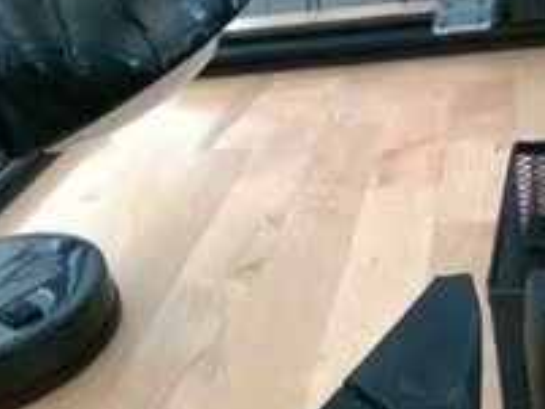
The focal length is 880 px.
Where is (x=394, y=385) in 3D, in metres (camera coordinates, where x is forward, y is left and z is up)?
(0.074, -0.010, -0.015)

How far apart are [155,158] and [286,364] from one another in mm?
279

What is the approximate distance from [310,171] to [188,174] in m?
0.089

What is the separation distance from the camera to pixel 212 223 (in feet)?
1.814

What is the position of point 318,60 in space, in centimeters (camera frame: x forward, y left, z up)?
(76.5, -4.2, 12.6)

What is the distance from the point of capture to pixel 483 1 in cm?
76.4

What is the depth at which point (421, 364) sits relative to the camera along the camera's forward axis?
0.078 m

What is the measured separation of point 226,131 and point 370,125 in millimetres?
113

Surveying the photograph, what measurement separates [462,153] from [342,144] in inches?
3.55

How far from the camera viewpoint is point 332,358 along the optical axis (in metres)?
0.411

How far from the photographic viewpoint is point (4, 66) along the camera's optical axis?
348 mm

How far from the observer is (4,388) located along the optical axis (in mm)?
425

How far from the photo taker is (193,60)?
1.192ft

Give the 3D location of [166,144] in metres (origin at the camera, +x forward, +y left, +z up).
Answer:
(0.679, 0.076, 0.046)

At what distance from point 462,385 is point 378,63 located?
0.685 metres

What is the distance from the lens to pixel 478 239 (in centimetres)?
47.1

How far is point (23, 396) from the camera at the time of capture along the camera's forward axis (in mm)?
430

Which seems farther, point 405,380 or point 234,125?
point 234,125

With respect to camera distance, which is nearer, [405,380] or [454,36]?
[405,380]

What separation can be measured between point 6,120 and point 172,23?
72mm
